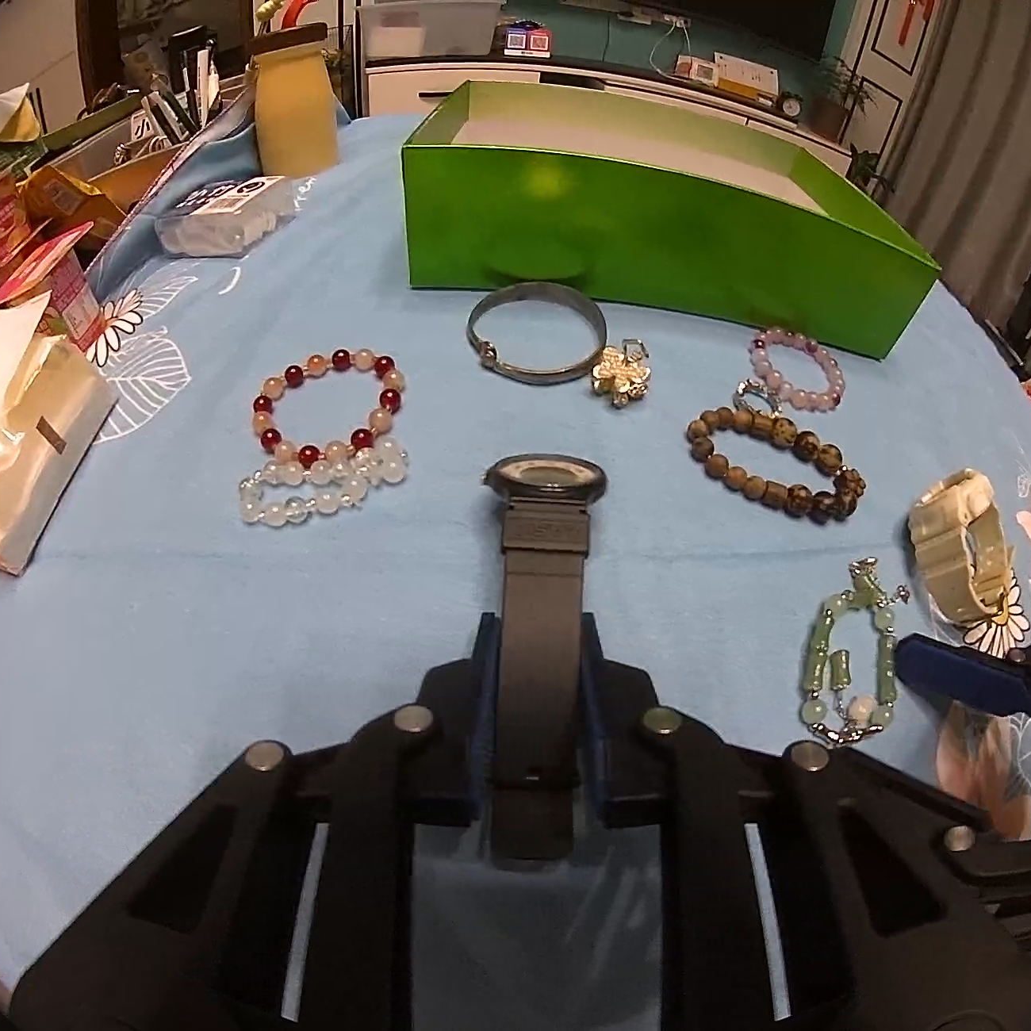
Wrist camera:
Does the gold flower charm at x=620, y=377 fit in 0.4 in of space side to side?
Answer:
No
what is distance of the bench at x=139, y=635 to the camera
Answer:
Depth: 11.2 cm.
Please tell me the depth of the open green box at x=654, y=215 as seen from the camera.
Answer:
The camera is 17.6 cm from the open green box at x=654, y=215.
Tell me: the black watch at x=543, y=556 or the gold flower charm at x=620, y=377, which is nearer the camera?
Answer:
Pretty sure it's the black watch.
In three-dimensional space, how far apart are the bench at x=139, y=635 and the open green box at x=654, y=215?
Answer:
I get 24.8 cm.
